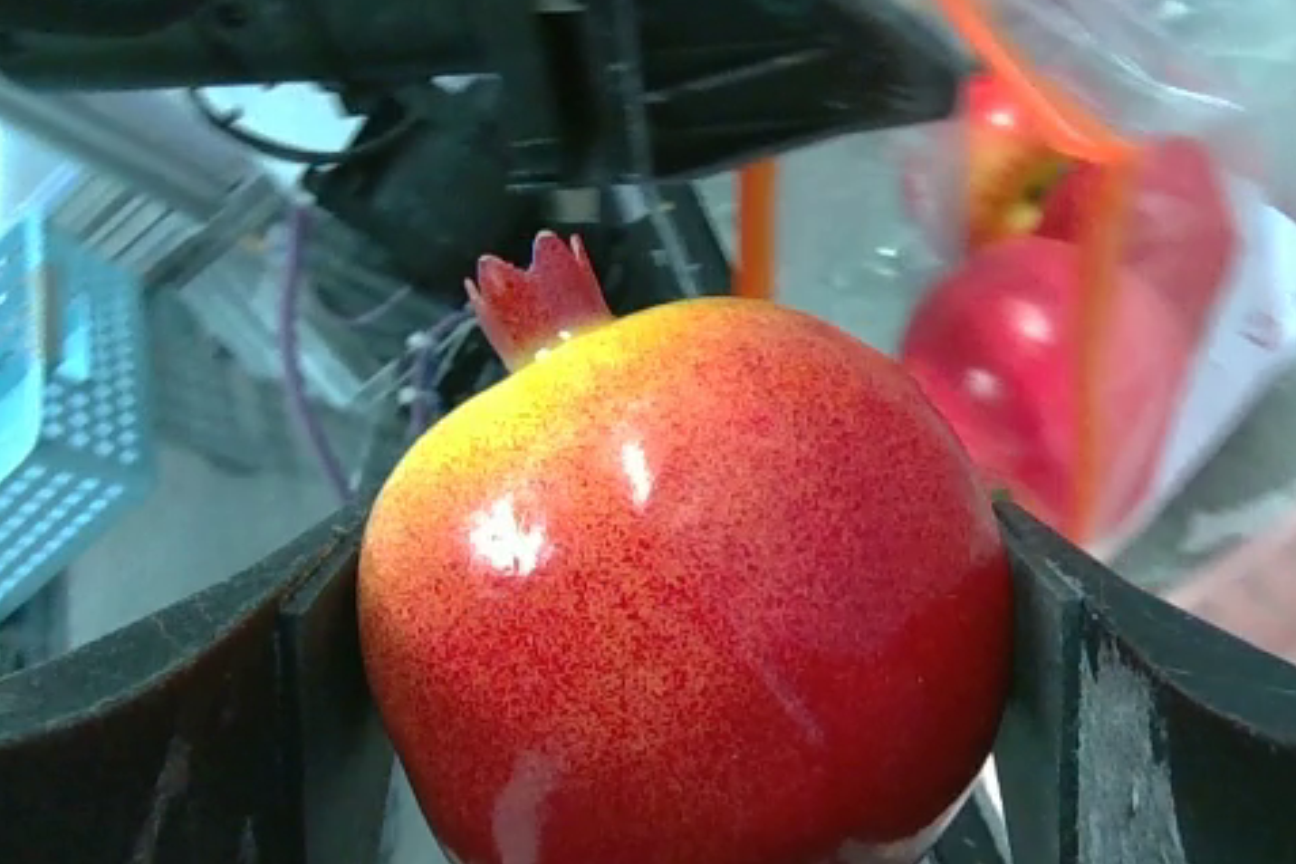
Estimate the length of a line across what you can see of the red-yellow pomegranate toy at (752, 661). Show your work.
Physical size ≈ 6.9 cm
Edge pixels: (381, 494), (978, 763)
Size in the image = sqrt((978 - 381)^2 + (763 - 494)^2) = 655 px
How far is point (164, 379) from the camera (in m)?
0.72
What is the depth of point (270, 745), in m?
0.09
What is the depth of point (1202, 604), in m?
0.28
